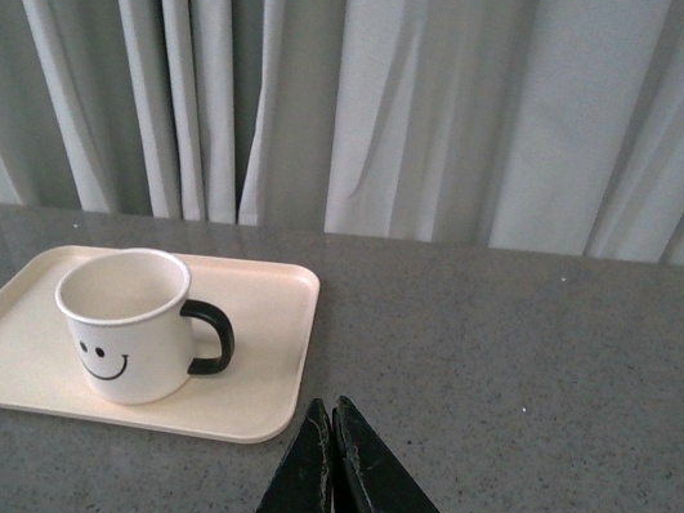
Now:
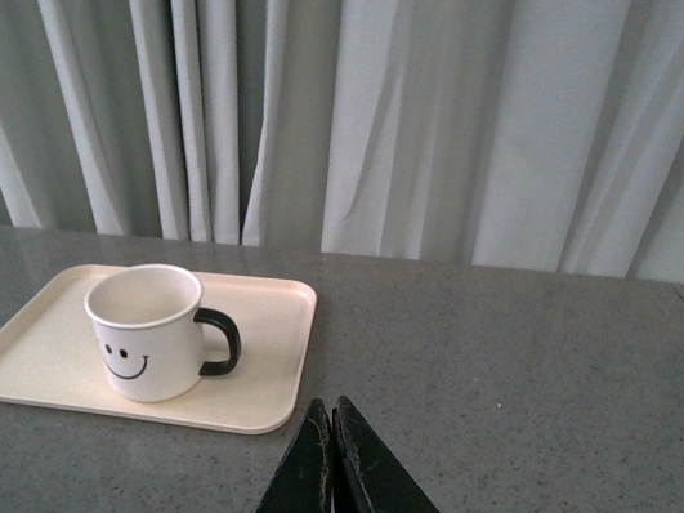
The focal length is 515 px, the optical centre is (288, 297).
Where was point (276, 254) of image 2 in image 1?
[275, 234]
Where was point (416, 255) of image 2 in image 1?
[429, 236]
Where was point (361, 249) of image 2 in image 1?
[368, 230]
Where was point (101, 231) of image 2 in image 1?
[86, 208]
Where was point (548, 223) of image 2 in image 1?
[575, 203]
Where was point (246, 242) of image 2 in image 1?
[243, 221]
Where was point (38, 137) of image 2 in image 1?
[14, 104]
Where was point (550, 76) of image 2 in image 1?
[589, 35]
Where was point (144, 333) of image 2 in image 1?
[124, 329]
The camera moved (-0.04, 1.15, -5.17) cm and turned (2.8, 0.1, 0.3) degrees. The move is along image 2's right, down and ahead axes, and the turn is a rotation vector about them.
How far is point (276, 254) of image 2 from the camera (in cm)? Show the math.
Match in image 1: (275, 234)
Lens distortion: small
With the camera's turn undone = (275, 234) rotated by (-2.8, -0.1, -0.3) degrees = (274, 259)
Parallax in y = 259 - 254 = 5 px, too small to triangulate
Estimated depth ≈ 67.4 cm
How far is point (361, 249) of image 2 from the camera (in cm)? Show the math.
Match in image 1: (368, 230)
Lens distortion: small
With the camera's turn undone = (368, 230) rotated by (-2.8, -0.1, -0.3) degrees = (366, 255)
Parallax in y = 255 - 249 = 6 px, too small to triangulate
Estimated depth ≈ 65.7 cm
